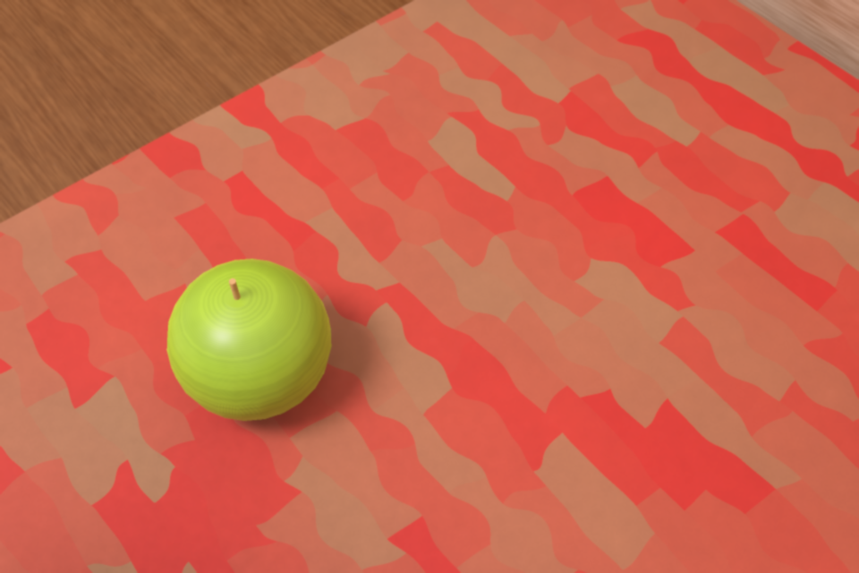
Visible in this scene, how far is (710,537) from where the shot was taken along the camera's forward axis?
374mm

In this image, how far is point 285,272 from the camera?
38.6 cm

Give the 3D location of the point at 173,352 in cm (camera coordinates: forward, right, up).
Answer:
(37.5, -9.6, -2.5)

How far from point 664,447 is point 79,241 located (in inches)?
10.83

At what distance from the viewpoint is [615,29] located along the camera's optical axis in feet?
1.762

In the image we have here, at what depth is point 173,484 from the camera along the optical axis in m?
0.390

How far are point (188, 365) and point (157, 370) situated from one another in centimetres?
5.7

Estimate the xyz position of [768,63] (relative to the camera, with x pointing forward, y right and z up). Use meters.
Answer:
(0.520, 0.176, 0.116)

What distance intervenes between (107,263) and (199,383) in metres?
0.113

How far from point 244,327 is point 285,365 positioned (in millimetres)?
21

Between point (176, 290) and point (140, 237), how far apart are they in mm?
37

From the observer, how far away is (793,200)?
466mm

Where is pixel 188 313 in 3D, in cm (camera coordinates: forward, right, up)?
(37.2, -8.9, -1.0)

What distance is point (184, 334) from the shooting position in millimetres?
370

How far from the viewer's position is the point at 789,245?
0.451m

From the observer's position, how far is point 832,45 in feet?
1.738

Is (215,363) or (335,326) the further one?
(335,326)

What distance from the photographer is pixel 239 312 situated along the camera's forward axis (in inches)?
14.41

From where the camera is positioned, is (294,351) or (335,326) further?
(335,326)

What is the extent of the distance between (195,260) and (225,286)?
0.086 meters
